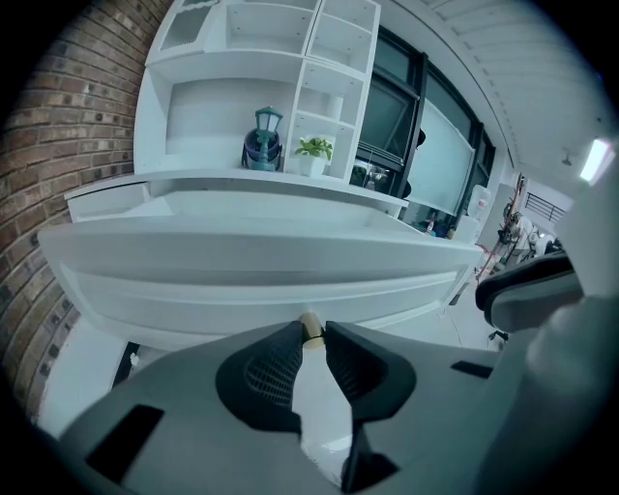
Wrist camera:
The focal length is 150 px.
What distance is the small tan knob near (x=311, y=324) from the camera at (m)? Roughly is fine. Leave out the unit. 0.10
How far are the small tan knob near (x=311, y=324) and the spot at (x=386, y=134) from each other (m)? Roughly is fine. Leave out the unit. 1.74
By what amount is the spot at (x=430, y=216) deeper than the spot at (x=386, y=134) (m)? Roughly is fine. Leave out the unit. 0.67
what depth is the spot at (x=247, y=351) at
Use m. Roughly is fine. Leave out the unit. 0.06
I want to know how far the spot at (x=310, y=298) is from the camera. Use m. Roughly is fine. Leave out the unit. 0.11
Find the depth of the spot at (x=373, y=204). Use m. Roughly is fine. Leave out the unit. 0.37
